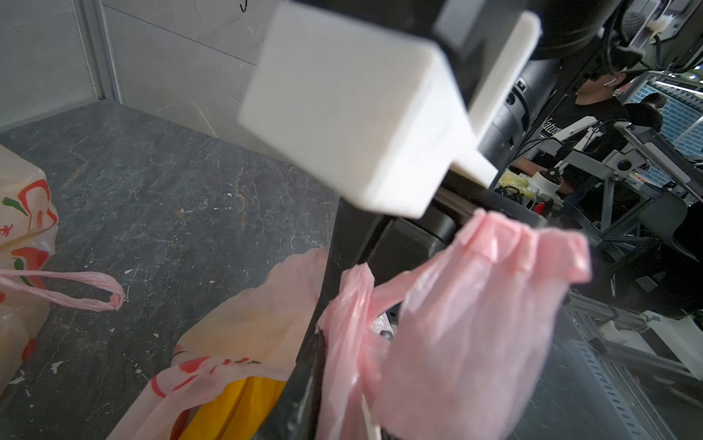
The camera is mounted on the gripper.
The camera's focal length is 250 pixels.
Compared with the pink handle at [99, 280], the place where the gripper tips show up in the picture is lower.
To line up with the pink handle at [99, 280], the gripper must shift left.
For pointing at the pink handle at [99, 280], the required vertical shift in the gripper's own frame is down.
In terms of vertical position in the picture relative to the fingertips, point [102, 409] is further down.
